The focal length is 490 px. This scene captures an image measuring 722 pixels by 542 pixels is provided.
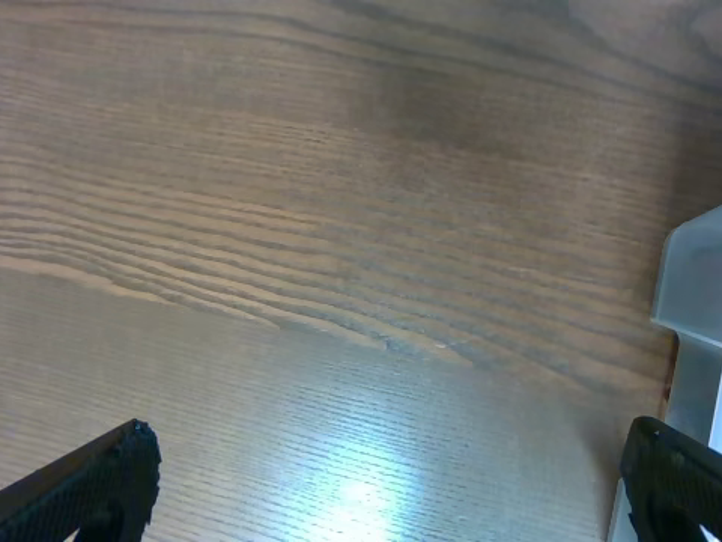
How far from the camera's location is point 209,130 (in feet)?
1.174

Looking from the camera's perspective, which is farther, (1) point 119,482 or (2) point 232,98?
(2) point 232,98

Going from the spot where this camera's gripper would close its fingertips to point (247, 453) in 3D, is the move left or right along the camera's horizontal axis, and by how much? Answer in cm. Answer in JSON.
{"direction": "left", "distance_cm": 8.2}

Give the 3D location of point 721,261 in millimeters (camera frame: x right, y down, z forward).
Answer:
(224, -6, 293)

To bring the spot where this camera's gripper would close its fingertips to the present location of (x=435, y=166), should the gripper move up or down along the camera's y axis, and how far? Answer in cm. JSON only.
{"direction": "up", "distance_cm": 10.6}

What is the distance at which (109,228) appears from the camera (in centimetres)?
36.5

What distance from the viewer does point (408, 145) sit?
0.337m

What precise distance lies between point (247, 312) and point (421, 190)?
0.149 meters

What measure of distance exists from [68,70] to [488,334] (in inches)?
14.46

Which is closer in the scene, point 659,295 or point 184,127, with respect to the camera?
point 659,295

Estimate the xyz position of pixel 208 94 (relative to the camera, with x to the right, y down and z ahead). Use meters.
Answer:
(-0.111, -0.129, 0.359)

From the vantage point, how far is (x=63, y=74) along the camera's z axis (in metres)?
0.376

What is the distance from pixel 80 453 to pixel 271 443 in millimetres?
278

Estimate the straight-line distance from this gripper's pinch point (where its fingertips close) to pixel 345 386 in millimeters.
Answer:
246

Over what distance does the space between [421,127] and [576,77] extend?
10.9 cm

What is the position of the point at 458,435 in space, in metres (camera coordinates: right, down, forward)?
(0.065, 0.110, 0.324)

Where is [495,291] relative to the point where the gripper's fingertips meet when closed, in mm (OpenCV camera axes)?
(88, -20, 230)

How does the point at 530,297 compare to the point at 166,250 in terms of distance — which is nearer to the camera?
the point at 530,297

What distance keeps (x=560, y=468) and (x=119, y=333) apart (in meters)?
0.321

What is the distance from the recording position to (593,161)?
1.049ft

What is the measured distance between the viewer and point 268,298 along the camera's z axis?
34.6 centimetres

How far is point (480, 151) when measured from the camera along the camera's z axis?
0.330 meters

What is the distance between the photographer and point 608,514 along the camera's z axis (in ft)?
1.016

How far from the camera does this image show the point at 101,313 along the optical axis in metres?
0.363

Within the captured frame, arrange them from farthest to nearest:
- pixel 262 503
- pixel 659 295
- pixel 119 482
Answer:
pixel 262 503 → pixel 659 295 → pixel 119 482

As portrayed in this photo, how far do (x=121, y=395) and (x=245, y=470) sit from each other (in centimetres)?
10.7

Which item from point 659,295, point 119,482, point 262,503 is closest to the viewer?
point 119,482
